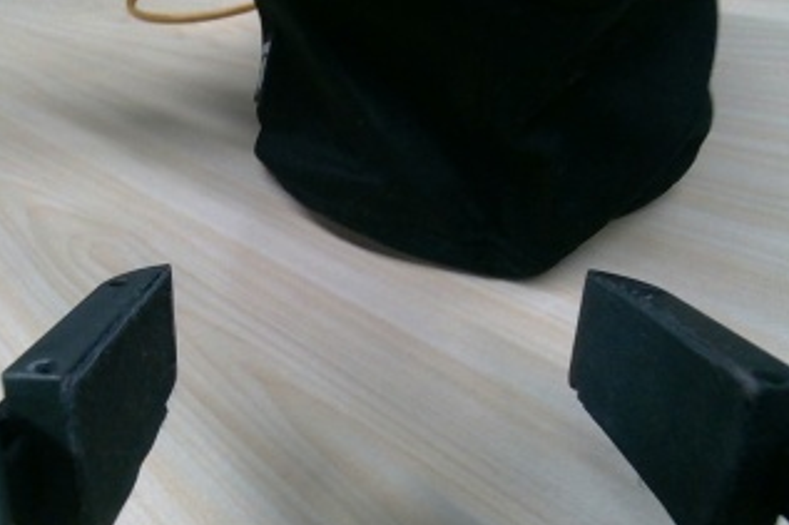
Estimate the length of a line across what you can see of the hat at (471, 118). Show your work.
Real size ≈ 15.8 cm
Edges: (260, 118), (710, 118)
Apparent size = 710 − 260 = 450 px
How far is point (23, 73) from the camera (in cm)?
38.2
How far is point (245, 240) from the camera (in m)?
0.21
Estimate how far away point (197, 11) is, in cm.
42.3
